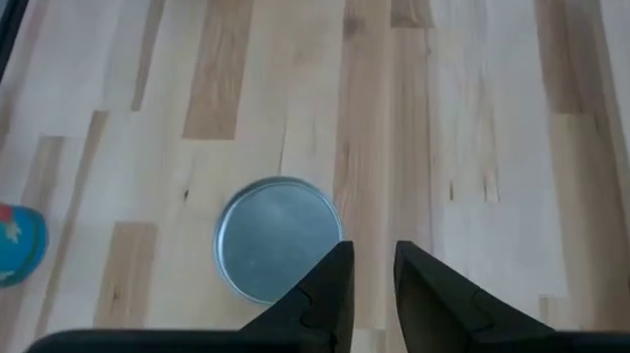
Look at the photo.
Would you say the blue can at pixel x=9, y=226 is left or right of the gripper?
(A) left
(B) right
(A) left
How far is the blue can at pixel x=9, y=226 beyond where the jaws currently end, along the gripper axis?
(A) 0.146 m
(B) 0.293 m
(A) 0.146 m
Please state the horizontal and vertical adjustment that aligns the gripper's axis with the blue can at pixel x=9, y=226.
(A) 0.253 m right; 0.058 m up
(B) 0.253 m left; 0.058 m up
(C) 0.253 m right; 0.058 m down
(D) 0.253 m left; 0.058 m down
(D) 0.253 m left; 0.058 m down
